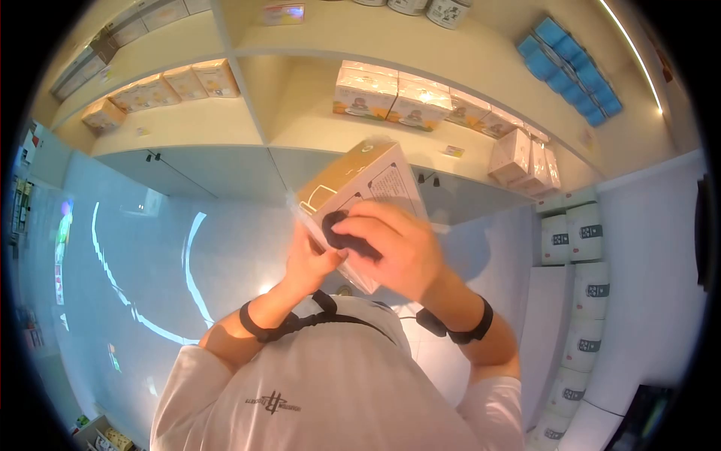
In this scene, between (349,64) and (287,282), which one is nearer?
(287,282)

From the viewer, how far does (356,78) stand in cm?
52.4

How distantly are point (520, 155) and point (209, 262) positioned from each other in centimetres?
199.7

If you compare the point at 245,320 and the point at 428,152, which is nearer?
the point at 245,320

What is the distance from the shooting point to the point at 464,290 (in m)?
0.27

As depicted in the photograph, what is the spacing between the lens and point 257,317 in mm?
315

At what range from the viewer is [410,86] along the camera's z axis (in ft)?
1.80

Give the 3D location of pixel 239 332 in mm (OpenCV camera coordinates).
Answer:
(-196, 159, 312)

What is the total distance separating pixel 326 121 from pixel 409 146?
27.5 centimetres

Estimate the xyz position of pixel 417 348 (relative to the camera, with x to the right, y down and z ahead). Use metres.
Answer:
(0.417, 0.839, 1.519)

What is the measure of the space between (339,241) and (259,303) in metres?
0.19

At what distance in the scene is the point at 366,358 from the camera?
31.8 centimetres

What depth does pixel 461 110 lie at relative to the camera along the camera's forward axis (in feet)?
2.12

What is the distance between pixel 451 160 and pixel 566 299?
1543 millimetres

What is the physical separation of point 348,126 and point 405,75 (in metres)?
0.24

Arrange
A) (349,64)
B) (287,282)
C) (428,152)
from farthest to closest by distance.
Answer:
(428,152), (349,64), (287,282)

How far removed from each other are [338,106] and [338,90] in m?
0.08

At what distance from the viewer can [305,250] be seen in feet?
1.00

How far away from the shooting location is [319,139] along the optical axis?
2.211 ft

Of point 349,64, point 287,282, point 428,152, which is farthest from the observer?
point 428,152

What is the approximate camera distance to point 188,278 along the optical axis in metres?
1.75

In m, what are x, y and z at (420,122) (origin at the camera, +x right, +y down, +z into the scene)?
(0.189, -0.354, 0.658)
